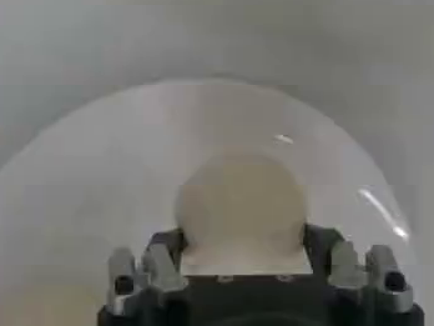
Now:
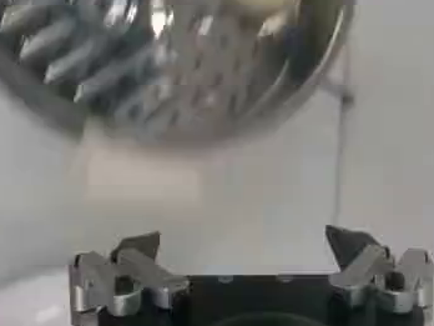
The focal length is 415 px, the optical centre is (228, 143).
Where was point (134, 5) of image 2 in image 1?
out of view
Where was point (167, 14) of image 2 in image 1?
out of view
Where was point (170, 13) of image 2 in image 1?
out of view
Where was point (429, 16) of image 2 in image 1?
out of view
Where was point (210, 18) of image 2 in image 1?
out of view
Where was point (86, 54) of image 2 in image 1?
out of view
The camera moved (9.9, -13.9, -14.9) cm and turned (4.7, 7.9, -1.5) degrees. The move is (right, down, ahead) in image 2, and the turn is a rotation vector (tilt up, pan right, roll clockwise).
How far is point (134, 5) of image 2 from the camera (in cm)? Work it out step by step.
In image 1: out of view, so can't triangulate
Depth ≈ 33.1 cm
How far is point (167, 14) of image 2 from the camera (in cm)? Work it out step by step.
In image 1: out of view, so can't triangulate
Depth ≈ 34.2 cm
